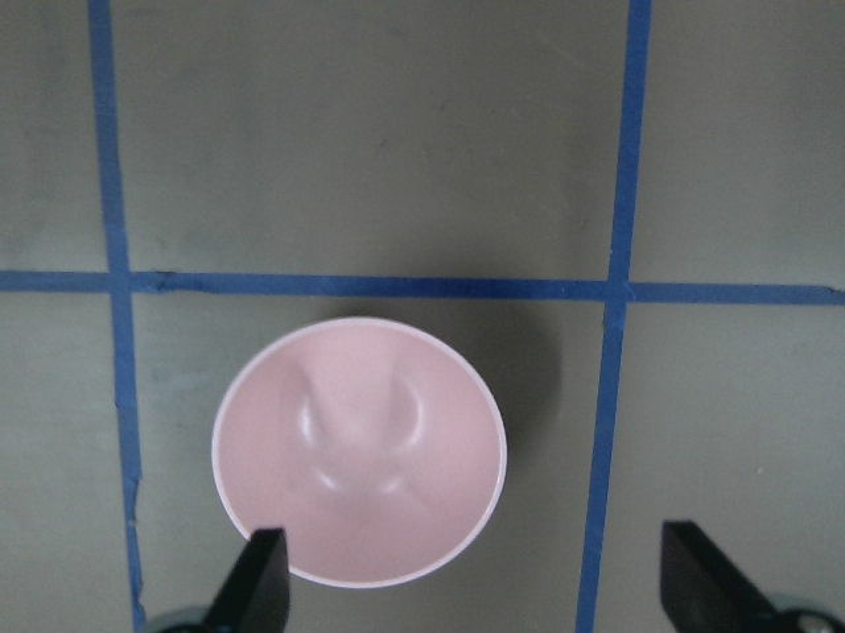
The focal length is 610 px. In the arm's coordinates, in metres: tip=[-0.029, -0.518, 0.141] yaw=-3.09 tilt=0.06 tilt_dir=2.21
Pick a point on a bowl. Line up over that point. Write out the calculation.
Bowl: pixel (359, 455)
Spot straight below the gripper: (444, 403)
Offset right in the image ≈ -0.043 m
Offset up in the image ≈ -0.031 m
Image right, in the arm's axes = (cos(yaw), sin(yaw)) = (cos(-3.09), sin(-3.09)) = (-0.999, -0.052)
Image up, in the arm's axes = (-sin(yaw), cos(yaw)) = (0.052, -0.999)
Move = offset right × image right + offset up × image up = -0.043 × (-0.999, -0.052) + (-0.031) × (0.052, -0.999) = (0.041, 0.033) m
Target = tip + move = (-0.029, -0.518) + (0.041, 0.033) = (0.012, -0.485) m
Length of the move = √(0.041² + 0.033²) = 0.053 m
Lined up to begin with (within 0.02 m)? 0.053 ≥ 0.02, so no
